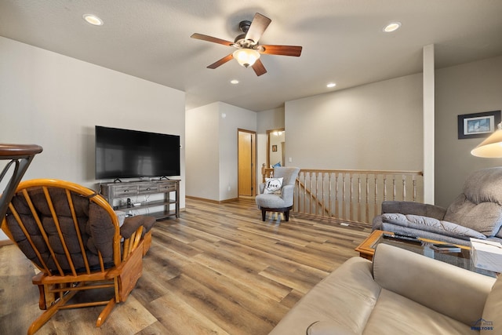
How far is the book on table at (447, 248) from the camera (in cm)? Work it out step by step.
Edge pixels: (429, 247), (461, 250)
Physical size across the view ≈ 22.1 cm
Size in pixels = √((461 - 429)² + (250 - 247)²) = 32 px
Focal length ≈ 210 px
Depth = focal length · physical size / size in pixels = 210 · 22.1 / 32 = 145.0 cm
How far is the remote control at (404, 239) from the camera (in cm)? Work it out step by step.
Edge pixels: (383, 235), (421, 242)
Physical size across the view ≈ 30.7 cm
Size in pixels = √((421 - 383)² + (242 - 235)²) = 39 px
Depth = focal length · physical size / size in pixels = 210 · 30.7 / 39 = 165.3 cm
